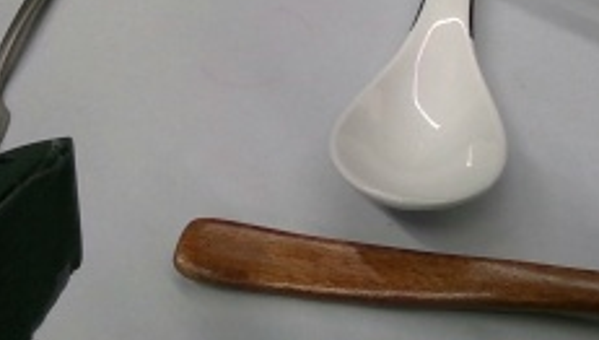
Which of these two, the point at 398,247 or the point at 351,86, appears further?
the point at 351,86

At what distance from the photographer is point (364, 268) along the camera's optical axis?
13.3cm

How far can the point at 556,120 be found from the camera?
155mm

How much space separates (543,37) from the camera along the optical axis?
0.173m

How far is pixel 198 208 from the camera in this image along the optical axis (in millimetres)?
155

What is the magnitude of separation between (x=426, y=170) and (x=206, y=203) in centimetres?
6.0

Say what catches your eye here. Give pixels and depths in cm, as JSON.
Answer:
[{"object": "handle", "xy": [403, 271], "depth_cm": 13.1}]

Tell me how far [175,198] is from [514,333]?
9.1 cm

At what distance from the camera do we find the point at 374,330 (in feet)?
0.426

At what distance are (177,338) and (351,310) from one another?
41 millimetres

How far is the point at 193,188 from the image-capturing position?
0.159 m

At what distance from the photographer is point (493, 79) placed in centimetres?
16.7

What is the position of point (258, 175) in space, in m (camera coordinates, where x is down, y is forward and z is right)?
(0.001, 0.159, -0.012)

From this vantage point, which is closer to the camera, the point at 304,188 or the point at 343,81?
the point at 304,188

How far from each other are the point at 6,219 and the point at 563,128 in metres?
0.138

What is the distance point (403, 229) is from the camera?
14.3cm

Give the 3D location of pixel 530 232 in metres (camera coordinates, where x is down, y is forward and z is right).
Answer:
(0.015, 0.138, 0.055)

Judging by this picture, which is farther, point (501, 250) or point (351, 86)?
point (351, 86)
